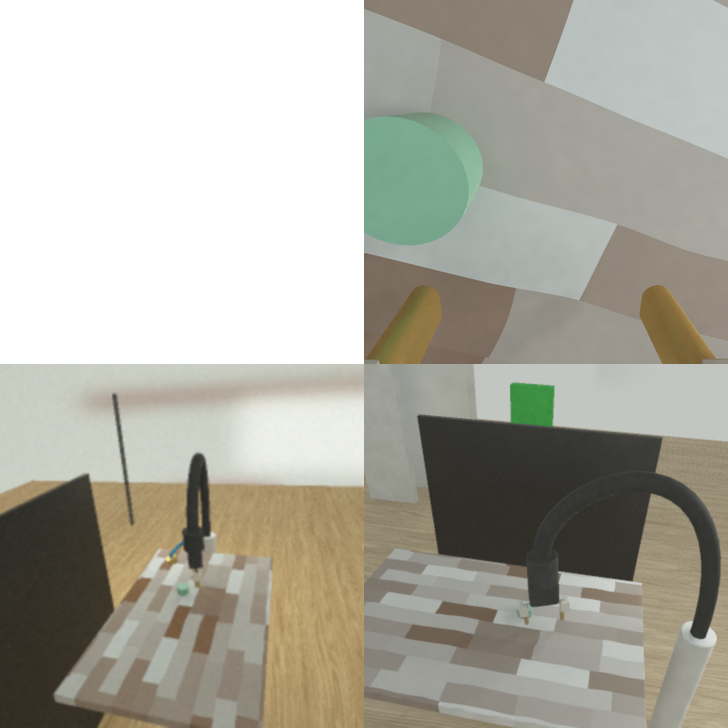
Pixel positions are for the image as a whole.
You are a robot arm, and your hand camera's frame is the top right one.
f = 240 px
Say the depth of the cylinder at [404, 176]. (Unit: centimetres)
7.7 cm
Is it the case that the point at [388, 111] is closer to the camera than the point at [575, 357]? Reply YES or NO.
YES
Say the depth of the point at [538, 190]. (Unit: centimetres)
11.1 cm
